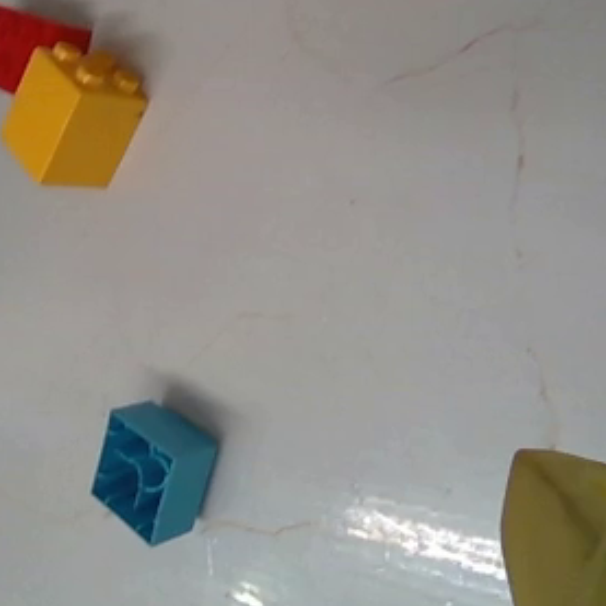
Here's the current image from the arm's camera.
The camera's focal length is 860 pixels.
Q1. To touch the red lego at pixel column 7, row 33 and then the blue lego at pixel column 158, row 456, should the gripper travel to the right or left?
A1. Right

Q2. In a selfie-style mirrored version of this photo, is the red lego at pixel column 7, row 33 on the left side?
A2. No

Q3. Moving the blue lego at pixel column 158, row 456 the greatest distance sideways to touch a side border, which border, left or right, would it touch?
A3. Right

